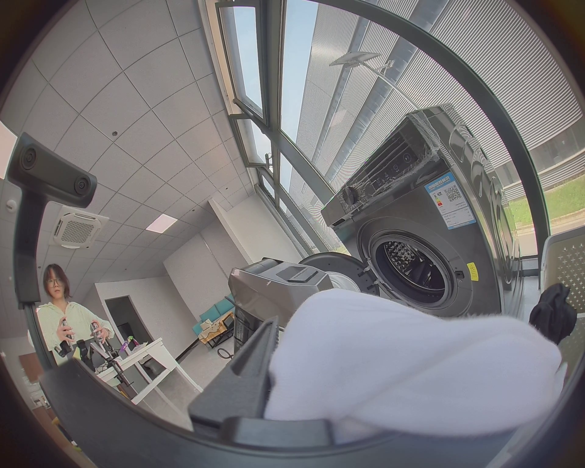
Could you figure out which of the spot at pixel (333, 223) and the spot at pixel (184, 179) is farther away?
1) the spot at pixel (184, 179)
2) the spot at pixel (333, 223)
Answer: 1
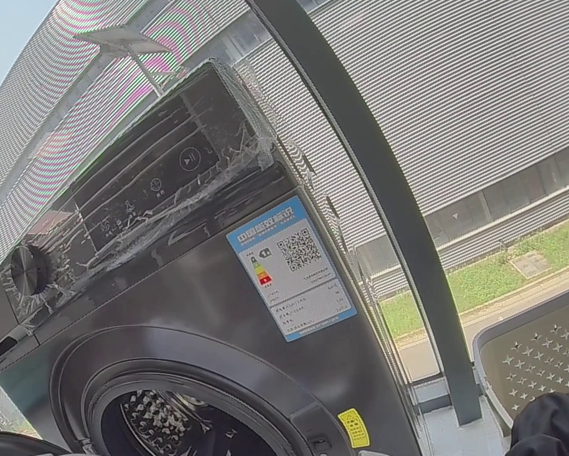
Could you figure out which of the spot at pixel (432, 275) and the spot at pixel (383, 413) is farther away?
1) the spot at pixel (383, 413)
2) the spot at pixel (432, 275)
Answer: 2
